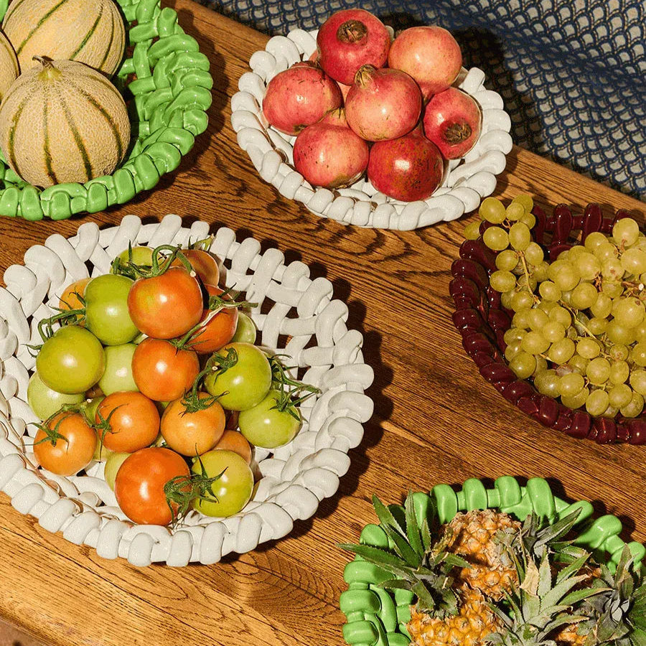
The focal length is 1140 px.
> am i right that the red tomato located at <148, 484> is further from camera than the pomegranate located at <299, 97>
Nope
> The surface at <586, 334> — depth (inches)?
44.4 in, roughly.
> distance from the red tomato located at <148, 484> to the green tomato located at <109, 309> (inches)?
It comes to 6.4 in.
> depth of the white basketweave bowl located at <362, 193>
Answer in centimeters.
123.0 cm.
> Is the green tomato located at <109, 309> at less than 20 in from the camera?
Nope
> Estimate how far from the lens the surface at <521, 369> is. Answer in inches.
43.5 in, roughly.
